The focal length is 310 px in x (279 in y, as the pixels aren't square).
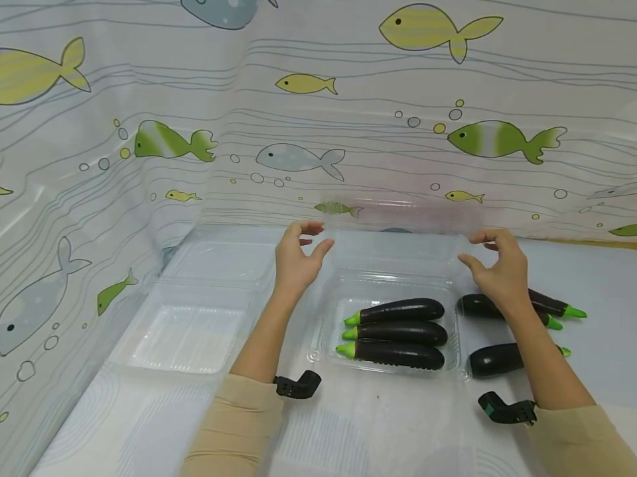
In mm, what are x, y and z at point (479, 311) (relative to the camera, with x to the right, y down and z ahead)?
(272, 138, 510)

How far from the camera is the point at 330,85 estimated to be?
0.46 meters

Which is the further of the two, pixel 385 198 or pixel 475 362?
pixel 385 198

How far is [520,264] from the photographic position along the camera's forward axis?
400 millimetres

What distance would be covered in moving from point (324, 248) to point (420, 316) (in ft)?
0.68

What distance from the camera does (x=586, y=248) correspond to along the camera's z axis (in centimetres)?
60.6

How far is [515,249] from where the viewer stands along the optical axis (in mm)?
409

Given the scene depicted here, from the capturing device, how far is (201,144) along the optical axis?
51.4 cm

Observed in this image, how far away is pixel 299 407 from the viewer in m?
0.46

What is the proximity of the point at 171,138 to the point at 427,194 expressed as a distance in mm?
463

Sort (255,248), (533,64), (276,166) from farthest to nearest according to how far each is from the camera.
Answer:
(255,248) → (276,166) → (533,64)

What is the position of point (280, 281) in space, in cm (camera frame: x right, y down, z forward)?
(-5.1, 6.5, 42.6)

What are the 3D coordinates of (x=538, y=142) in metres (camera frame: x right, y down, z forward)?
(0.352, -0.171, 0.475)

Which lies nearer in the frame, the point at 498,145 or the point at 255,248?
the point at 498,145

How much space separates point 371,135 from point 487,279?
310mm

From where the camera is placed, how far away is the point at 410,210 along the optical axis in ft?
2.05

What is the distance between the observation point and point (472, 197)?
56.5 cm

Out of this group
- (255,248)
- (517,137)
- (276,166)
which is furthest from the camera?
(255,248)

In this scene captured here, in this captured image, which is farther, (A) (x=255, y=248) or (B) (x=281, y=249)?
(A) (x=255, y=248)

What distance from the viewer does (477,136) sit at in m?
0.48

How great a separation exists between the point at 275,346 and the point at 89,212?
334 millimetres

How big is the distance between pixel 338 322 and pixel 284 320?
153 millimetres

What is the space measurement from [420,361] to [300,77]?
0.51 metres
